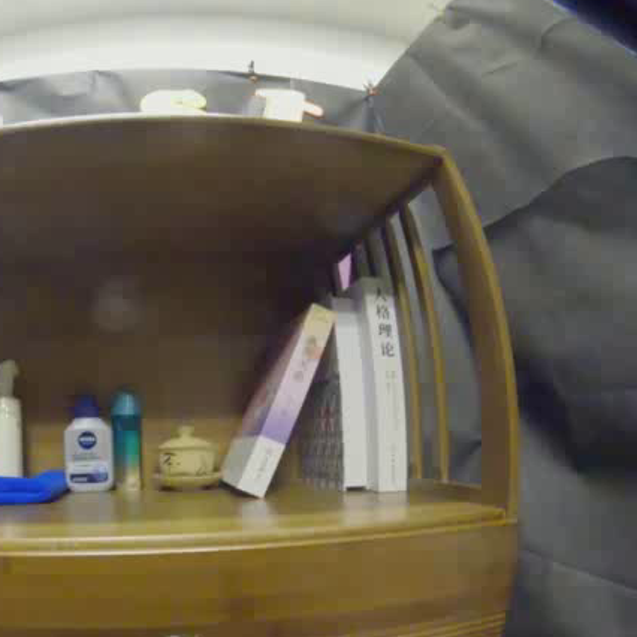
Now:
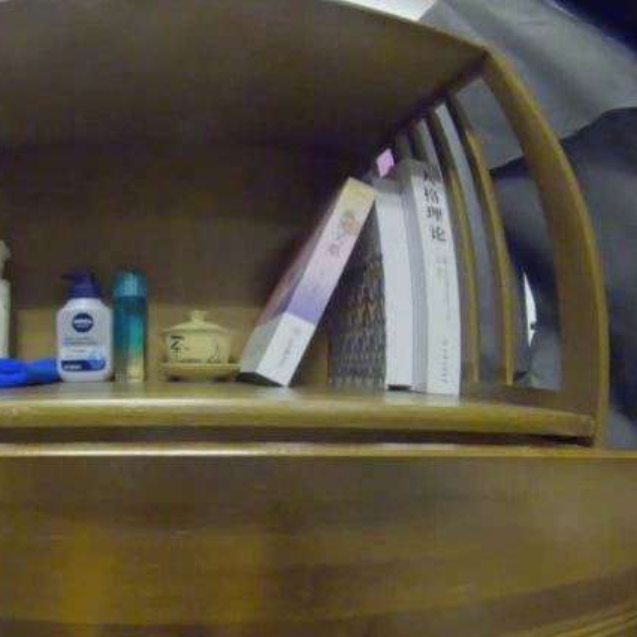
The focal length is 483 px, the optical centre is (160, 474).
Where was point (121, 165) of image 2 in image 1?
[113, 284]
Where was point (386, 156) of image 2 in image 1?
[346, 263]
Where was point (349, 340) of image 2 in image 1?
[314, 445]
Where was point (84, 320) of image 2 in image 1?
[88, 438]
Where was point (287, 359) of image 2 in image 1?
[263, 475]
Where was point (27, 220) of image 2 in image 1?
[29, 332]
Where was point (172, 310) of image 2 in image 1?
[162, 424]
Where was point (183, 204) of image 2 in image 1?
[168, 322]
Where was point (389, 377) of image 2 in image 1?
[347, 480]
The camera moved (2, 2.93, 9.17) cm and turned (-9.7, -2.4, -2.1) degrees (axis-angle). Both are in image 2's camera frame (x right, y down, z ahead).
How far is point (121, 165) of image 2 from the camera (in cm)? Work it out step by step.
Match in image 1: (113, 284)
Lens distortion: too large to triangulate
Estimated depth ≈ 46.6 cm
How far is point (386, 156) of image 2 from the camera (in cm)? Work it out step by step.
Match in image 1: (346, 263)
Lens distortion: too large to triangulate
Estimated depth ≈ 39.7 cm
